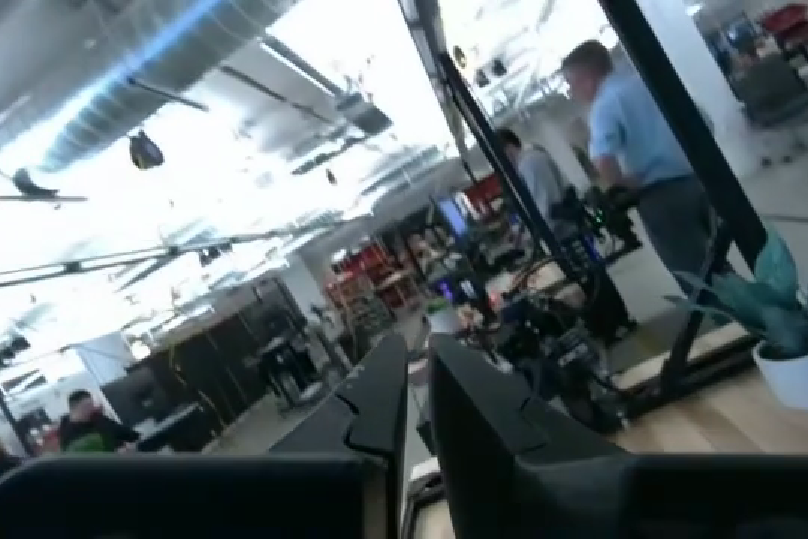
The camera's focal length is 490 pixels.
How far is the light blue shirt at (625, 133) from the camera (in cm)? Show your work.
Real size ≈ 46.3 cm
Opposite edges: (600, 88), (654, 184)
Apparent size = √((654 − 600)² + (184 − 88)²) = 110 px
Depth = focal length × real size / apparent size = 490 × 46.3 / 110 = 206.2 cm
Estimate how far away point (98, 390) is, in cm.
397.2
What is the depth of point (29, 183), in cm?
307.4
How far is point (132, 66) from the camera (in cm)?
247.7
